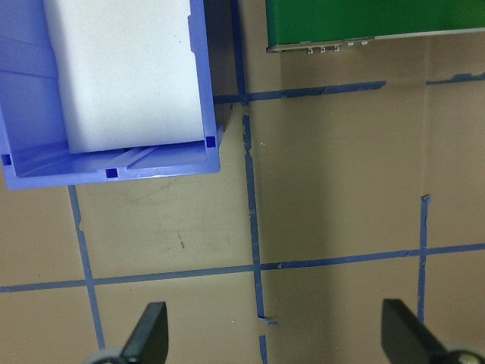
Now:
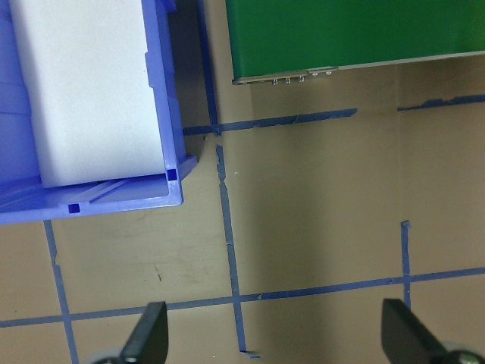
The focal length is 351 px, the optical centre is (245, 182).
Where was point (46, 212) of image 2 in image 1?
[83, 176]
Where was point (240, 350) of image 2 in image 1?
[258, 316]
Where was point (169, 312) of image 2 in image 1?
[191, 278]
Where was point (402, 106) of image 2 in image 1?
[430, 80]
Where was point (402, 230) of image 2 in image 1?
[422, 205]
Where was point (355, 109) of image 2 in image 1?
[384, 82]
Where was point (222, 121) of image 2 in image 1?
[250, 91]
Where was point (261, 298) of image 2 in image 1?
[280, 267]
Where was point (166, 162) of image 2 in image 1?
[205, 129]
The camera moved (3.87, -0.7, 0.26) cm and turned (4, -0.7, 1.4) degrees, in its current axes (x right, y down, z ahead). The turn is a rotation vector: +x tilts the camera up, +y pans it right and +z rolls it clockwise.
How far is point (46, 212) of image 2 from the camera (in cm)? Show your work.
Same point in image 1: (83, 176)
Lens distortion: small
With the camera's turn undone = (83, 176) rotated by (-4, 0.7, -1.4) degrees = (88, 204)
Disparity in x = 88 - 46 = 42 px
Pixels from centre = 88 - 245 = -157 px
Depth = (focal length · move right - pixels from centre · move ahead) / disparity = (351 · 3.87 - (-157) · 0.26) / 42 = (1358.37 - (-40.82)) / 42 = 1399.19 / 42 = 33.3 cm
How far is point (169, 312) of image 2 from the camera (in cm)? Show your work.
Same point in image 1: (191, 278)
Lens distortion: small
With the camera's turn undone = (191, 278) rotated by (-4, 0.7, -1.4) degrees = (197, 306)
Disparity in x = 197 - 169 = 28 px
Pixels from centre = 197 - 245 = -48 px
Depth = (focal length · move right - pixels from centre · move ahead) / disparity = (351 · 3.87 - (-48) · 0.26) / 28 = (1358.37 - (-12.48)) / 28 = 1370.85 / 28 = 49.0 cm
